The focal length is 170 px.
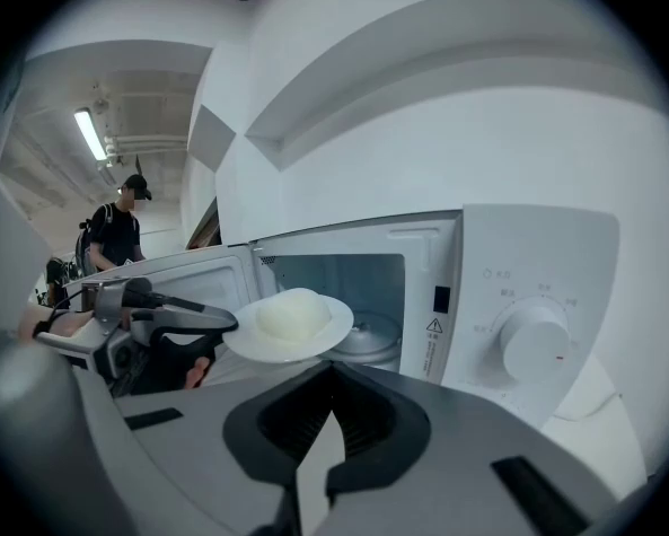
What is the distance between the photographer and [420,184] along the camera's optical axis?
1.139ft

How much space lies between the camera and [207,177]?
1.151m

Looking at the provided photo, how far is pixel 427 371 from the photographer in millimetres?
133

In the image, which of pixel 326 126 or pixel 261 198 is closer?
pixel 326 126

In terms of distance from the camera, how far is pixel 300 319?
0.161 meters

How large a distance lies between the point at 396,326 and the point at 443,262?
0.255 meters

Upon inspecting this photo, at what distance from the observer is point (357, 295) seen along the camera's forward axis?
482mm

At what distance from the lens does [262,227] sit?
643 mm

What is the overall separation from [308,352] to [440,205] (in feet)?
1.255

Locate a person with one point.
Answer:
[117,230]

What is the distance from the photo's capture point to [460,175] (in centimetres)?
28.5

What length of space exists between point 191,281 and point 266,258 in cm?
14.5

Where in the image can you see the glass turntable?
(366, 339)

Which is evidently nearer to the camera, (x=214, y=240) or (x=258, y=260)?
(x=258, y=260)

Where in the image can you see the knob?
[531, 339]

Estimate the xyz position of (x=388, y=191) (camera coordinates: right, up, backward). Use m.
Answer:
(0.136, 0.195, -0.401)

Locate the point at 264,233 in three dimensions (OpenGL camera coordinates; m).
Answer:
(-0.280, 0.142, -0.651)

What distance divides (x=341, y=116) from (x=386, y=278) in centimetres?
50.9

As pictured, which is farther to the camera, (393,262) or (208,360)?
(393,262)

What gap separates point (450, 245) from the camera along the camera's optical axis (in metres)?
0.107
